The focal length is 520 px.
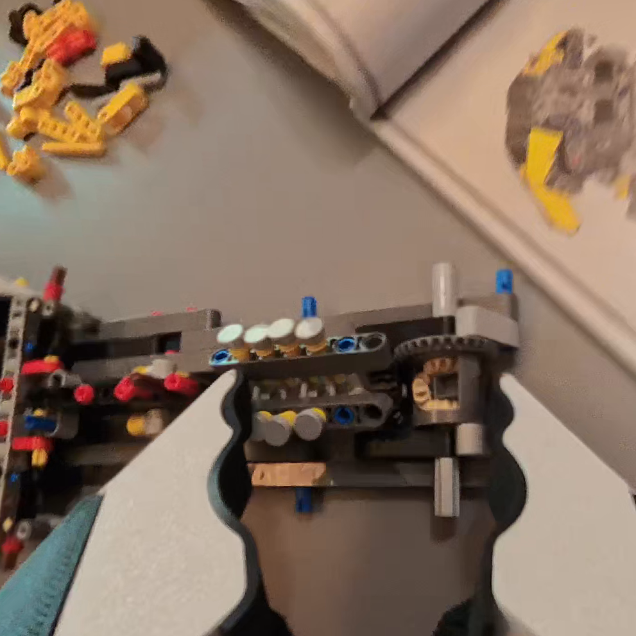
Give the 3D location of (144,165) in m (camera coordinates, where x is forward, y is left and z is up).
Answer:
(0.256, 0.073, 0.060)

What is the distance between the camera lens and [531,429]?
100mm

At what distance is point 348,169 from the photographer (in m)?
0.205

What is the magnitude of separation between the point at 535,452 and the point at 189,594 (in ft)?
0.220

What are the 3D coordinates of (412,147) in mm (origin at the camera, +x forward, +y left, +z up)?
(191, -34, 54)

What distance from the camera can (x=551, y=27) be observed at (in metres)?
0.183

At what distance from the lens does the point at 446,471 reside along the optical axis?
0.131 meters

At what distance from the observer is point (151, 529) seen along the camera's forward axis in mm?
82

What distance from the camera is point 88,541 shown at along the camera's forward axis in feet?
0.263

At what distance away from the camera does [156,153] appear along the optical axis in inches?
10.06

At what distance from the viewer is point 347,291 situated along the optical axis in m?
0.185

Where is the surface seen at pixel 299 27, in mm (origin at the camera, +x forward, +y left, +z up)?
(194, 3, 89)

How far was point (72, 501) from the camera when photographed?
0.202 m
